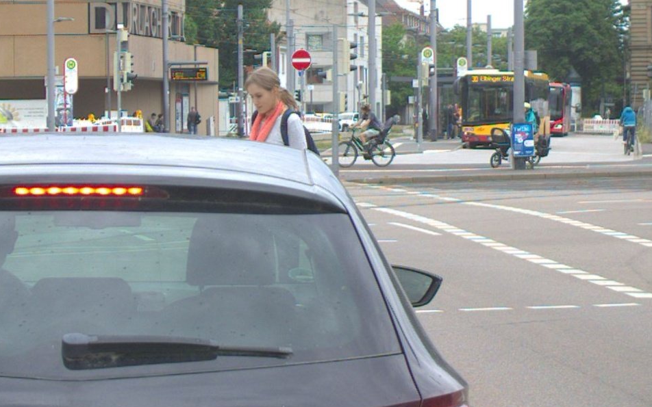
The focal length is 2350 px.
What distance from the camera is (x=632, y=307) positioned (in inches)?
778

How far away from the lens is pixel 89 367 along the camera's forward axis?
14.0ft

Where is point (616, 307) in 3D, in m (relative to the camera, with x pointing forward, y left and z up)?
(19.77, -2.42, -0.86)

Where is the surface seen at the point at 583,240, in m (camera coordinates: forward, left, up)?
(28.57, -3.10, -0.44)

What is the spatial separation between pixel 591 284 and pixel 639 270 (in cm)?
195

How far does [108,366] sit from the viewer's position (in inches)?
167

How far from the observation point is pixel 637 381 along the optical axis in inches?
555

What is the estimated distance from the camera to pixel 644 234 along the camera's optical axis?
29588mm

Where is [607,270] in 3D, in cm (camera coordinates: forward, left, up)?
(2404, -286, -67)

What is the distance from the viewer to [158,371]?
14.1ft

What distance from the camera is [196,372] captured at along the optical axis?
4332 millimetres

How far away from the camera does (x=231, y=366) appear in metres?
4.38

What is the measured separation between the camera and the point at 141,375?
426 cm
